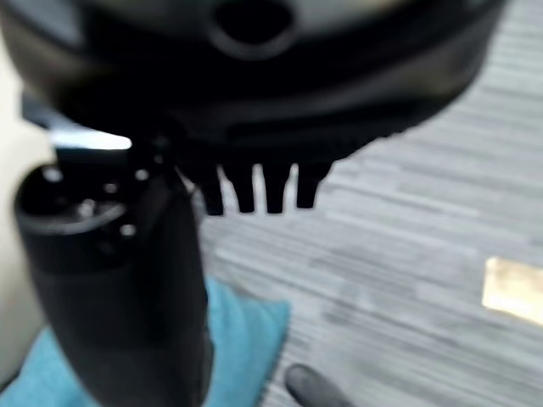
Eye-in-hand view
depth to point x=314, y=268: 0.613 meters
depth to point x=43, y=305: 0.070 meters
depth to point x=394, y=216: 0.644 meters
